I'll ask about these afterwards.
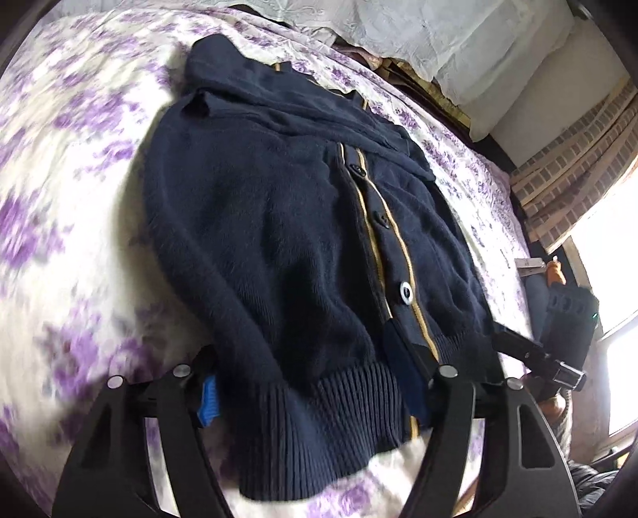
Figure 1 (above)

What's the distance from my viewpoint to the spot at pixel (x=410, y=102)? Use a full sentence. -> The picture puts the spot at pixel (x=410, y=102) at a depth of 0.42 m.
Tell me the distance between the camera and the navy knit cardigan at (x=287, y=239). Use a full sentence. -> The range from the camera to the navy knit cardigan at (x=287, y=239) is 0.13 m.
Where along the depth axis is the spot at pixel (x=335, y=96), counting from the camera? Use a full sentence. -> In this image, the depth of the spot at pixel (x=335, y=96) is roughly 0.28 m.
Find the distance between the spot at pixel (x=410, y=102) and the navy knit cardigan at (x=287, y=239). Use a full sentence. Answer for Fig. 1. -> The estimated distance from the navy knit cardigan at (x=287, y=239) to the spot at pixel (x=410, y=102) is 0.49 m.
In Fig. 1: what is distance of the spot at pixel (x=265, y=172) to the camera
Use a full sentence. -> Measured from the camera, the spot at pixel (x=265, y=172) is 0.15 m away.
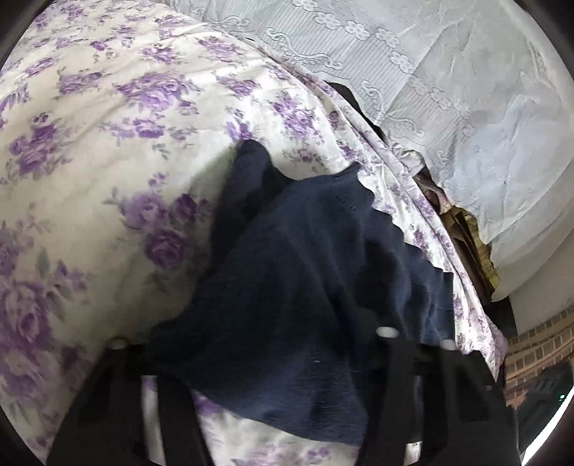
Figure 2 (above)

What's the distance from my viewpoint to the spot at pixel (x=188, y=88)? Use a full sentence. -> The camera sees the spot at pixel (x=188, y=88) at a depth of 0.14 m.
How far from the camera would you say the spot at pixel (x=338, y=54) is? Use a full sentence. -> Looking through the camera, the spot at pixel (x=338, y=54) is about 0.32 m away.
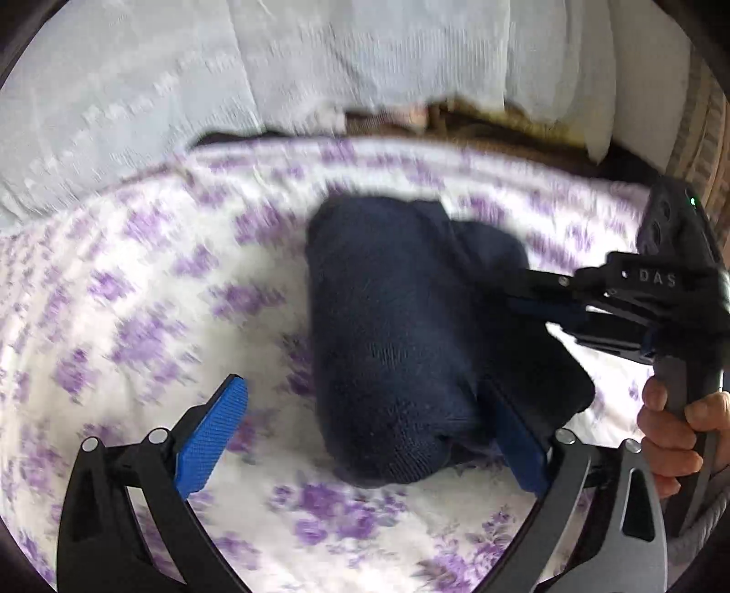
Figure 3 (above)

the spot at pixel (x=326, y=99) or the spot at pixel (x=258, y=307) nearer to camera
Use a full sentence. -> Between the spot at pixel (x=258, y=307) and the spot at pixel (x=326, y=99), the nearer to the camera turns out to be the spot at pixel (x=258, y=307).
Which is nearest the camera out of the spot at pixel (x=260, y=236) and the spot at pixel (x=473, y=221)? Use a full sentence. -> Looking at the spot at pixel (x=260, y=236) and the spot at pixel (x=473, y=221), the camera sits closer to the spot at pixel (x=473, y=221).
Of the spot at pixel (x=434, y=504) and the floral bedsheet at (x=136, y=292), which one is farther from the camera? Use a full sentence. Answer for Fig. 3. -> Given the floral bedsheet at (x=136, y=292) and the spot at pixel (x=434, y=504), the farther one from the lens is the floral bedsheet at (x=136, y=292).
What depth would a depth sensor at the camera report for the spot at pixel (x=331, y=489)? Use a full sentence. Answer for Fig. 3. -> The spot at pixel (x=331, y=489) appears at a camera distance of 0.12 m.
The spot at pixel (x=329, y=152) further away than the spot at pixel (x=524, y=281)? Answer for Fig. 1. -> No
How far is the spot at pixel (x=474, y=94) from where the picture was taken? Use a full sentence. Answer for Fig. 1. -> Seen from the camera, the spot at pixel (x=474, y=94) lies at a depth of 0.57 m.
